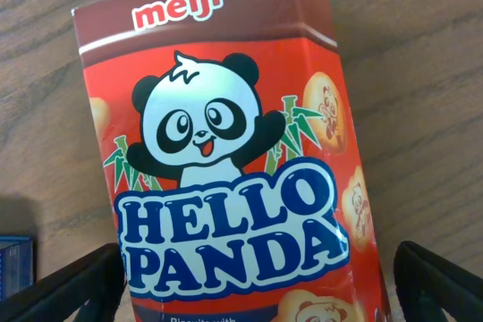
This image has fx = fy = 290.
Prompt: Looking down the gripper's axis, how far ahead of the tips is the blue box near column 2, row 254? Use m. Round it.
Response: The blue box near column 2, row 254: 0.01 m.

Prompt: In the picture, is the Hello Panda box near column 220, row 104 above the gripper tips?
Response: Yes.

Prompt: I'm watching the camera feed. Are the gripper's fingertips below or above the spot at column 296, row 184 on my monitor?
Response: In the camera image, the gripper's fingertips are below the spot at column 296, row 184.

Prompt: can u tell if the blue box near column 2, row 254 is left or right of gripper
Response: The blue box near column 2, row 254? left.

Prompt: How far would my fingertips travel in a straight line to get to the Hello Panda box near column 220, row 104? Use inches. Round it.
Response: The Hello Panda box near column 220, row 104 is 2 in away.

